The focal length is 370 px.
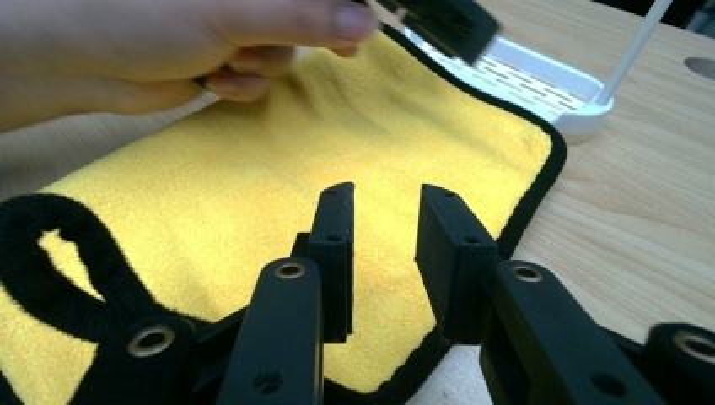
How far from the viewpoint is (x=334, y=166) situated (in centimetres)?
21.4

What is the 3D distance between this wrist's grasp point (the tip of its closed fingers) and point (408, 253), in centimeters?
7.0

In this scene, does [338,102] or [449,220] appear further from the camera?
[338,102]

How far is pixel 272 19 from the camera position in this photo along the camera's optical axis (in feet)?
0.488

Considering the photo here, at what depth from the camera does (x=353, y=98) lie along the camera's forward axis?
24.7cm

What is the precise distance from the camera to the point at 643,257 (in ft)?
0.625

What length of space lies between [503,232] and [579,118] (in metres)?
0.107

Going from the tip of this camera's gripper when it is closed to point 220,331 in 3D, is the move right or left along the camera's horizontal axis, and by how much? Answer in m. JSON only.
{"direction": "left", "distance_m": 0.033}

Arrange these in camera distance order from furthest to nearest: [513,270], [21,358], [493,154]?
1. [493,154]
2. [21,358]
3. [513,270]

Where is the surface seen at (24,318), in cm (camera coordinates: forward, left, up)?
(13.7, 12.5, -4.4)

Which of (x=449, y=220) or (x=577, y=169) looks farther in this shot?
(x=577, y=169)

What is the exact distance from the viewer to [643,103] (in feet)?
0.970

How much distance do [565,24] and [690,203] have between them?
0.264 meters

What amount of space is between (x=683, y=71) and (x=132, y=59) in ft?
1.457

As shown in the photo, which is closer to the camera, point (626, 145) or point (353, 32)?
point (353, 32)

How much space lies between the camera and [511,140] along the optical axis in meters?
0.232

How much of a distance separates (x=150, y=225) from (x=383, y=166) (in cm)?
12.6

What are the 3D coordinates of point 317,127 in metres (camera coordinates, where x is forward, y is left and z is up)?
(0.233, 0.025, 0.047)

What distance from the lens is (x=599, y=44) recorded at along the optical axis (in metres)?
0.367

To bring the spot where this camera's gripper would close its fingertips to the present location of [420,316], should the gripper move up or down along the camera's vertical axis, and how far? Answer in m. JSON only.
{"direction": "down", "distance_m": 0.042}

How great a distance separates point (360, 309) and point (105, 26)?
0.156 meters

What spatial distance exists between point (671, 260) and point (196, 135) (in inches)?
10.59

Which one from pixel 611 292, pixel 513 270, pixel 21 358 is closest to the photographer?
pixel 513 270

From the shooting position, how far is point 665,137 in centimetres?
26.5

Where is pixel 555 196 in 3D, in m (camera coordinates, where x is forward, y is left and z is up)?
(0.217, -0.118, 0.003)

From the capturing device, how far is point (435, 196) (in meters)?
0.099

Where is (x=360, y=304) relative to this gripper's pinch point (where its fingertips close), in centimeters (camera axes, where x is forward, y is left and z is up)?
(4.7, 0.7, -3.8)
